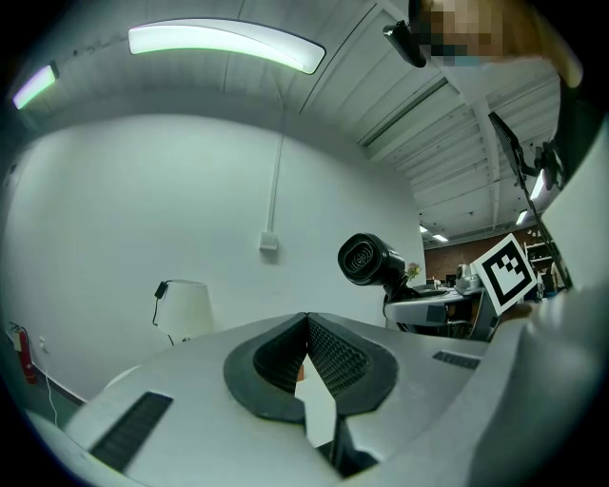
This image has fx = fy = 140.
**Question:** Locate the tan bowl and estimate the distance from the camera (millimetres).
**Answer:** I can't spot any tan bowl.

**Question:** Which is at a greater distance from the camera, pixel <299, 150> or the dryer? Reply in plain English.
**Answer:** Pixel <299, 150> is the farther one.

